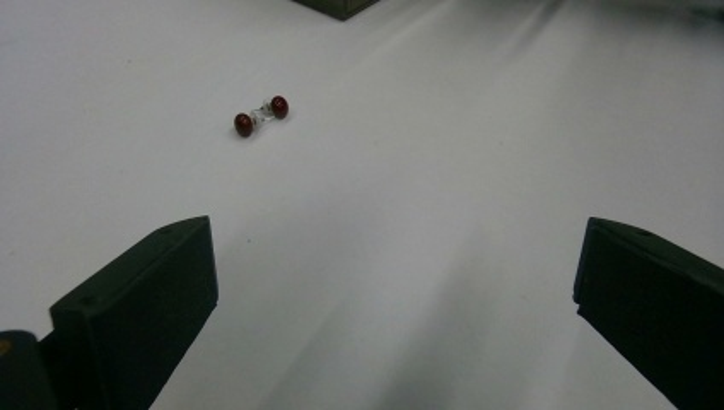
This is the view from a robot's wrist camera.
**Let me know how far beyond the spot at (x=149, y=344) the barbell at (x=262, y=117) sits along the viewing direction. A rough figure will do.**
Roughly 14 centimetres.

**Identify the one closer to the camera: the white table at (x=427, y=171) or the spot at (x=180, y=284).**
The spot at (x=180, y=284).

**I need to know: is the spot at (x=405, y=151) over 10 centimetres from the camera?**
Yes.

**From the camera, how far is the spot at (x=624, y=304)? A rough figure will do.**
Roughly 8 centimetres.

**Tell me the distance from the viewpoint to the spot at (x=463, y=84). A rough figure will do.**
Roughly 23 centimetres.

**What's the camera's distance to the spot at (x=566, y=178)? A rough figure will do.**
Roughly 19 centimetres.

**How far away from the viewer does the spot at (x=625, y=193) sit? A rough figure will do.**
Roughly 18 centimetres.

